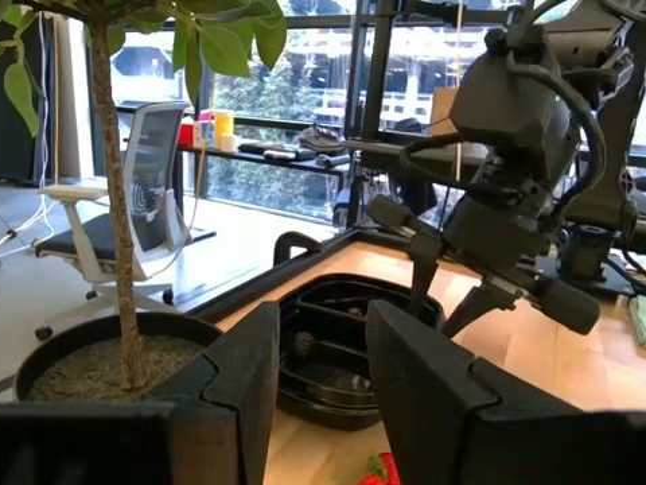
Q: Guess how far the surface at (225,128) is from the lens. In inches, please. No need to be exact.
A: 93 inches
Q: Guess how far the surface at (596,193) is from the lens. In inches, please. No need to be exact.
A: 25 inches
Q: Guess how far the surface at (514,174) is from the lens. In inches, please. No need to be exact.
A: 13 inches
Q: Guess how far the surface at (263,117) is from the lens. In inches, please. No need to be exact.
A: 144 inches
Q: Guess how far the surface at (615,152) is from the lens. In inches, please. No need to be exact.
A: 24 inches
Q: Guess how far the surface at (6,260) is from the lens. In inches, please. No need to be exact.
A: 103 inches
